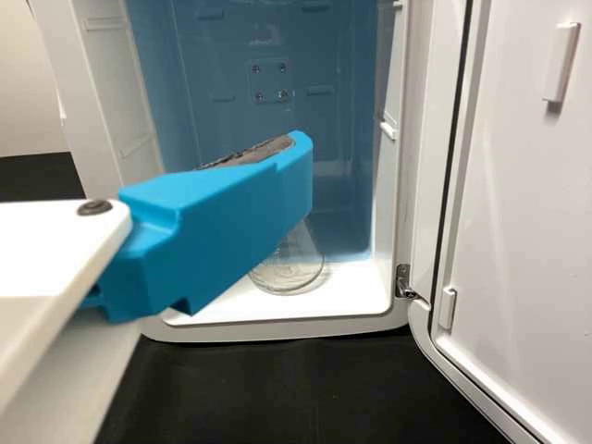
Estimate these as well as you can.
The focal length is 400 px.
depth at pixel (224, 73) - 38 cm
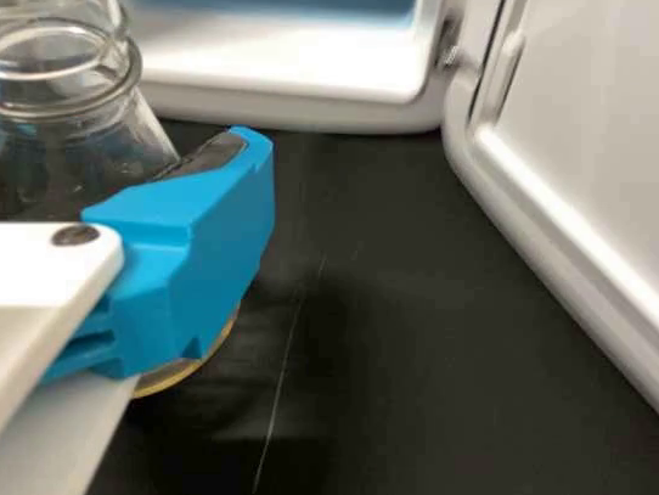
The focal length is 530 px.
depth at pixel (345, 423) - 21 cm
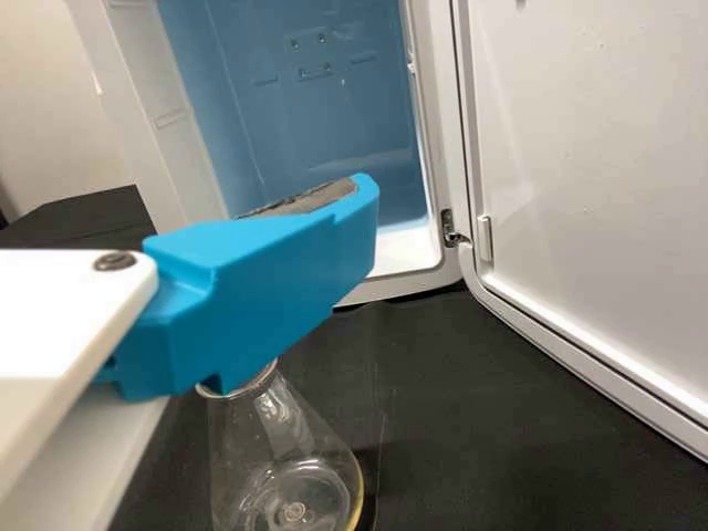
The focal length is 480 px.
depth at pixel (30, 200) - 84 cm
